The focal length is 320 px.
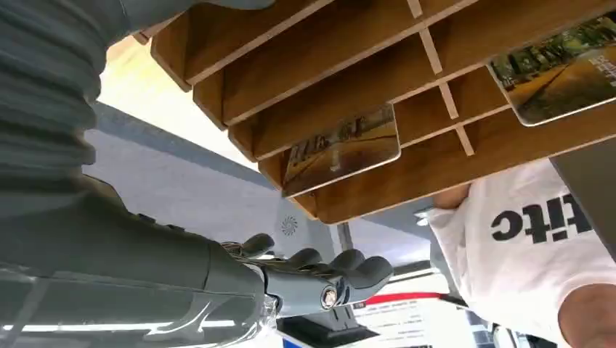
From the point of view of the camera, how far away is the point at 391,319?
7.092 m

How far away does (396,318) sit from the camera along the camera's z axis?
704.2 centimetres
